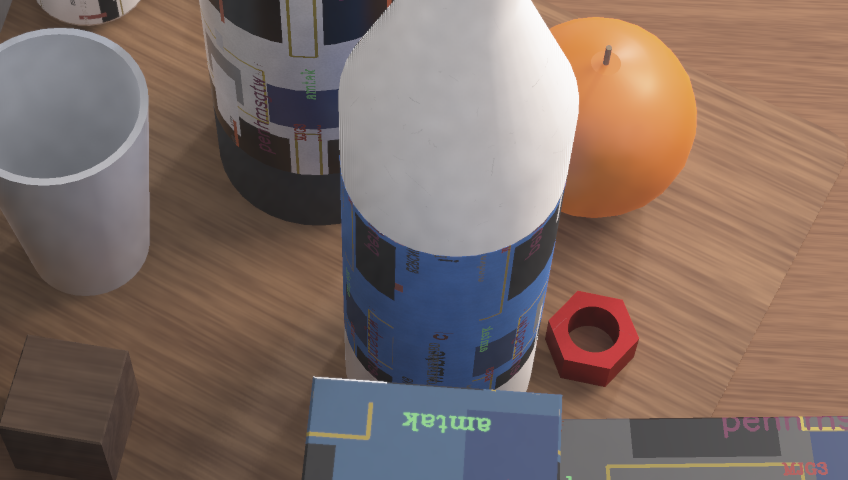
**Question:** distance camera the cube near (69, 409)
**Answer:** From the look of it, the cube near (69, 409) is 65.1 centimetres from the camera.

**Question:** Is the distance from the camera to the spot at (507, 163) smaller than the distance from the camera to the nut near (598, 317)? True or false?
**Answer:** True

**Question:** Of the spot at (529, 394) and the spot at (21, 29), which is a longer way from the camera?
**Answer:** Seen from the camera, of the spot at (529, 394) and the spot at (21, 29) the further one is the spot at (21, 29).

